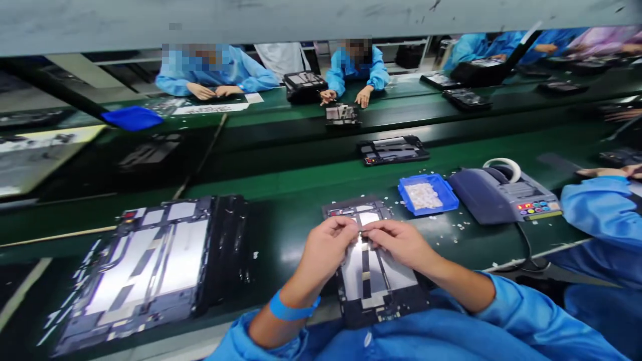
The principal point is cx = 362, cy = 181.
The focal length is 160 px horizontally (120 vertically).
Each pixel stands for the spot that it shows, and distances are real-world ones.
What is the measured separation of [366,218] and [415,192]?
0.201 metres

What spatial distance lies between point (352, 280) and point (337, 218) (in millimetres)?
164

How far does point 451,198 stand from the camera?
17.32 inches

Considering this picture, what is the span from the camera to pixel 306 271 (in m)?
0.227

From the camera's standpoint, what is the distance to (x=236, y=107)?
834mm

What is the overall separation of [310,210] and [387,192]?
23.9cm

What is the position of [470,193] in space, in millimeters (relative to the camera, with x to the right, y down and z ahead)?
(298, 45, 440)

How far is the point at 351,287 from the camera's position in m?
0.292

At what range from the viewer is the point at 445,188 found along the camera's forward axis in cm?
45.8

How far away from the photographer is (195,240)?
277 millimetres

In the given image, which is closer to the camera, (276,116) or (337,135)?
(337,135)

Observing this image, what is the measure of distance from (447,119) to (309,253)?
869 millimetres

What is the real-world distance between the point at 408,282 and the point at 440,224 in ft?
0.698

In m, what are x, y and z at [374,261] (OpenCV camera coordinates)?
(0.024, 0.213, 0.319)

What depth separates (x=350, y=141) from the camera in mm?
799

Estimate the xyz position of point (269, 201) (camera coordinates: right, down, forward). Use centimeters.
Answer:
(-27.9, 8.1, 47.7)

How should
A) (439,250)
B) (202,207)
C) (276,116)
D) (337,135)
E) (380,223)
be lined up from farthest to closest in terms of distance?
(276,116)
(337,135)
(439,250)
(202,207)
(380,223)

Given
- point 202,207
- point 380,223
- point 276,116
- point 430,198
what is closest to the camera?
point 380,223

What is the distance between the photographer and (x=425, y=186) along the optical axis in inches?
19.70

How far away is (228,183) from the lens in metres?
0.529

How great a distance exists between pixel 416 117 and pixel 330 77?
1.797 ft

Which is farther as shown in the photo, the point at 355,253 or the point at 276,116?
the point at 276,116
